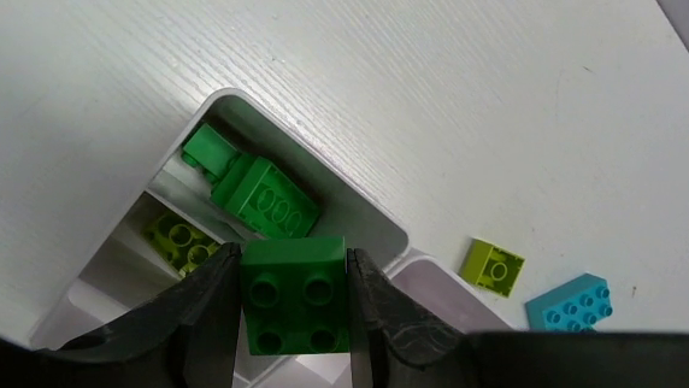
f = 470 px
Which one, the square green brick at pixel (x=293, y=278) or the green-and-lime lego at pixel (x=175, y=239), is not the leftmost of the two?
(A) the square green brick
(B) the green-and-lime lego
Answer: A
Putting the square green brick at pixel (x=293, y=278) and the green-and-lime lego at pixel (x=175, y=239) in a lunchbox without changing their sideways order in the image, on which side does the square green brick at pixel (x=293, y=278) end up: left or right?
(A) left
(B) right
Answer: B
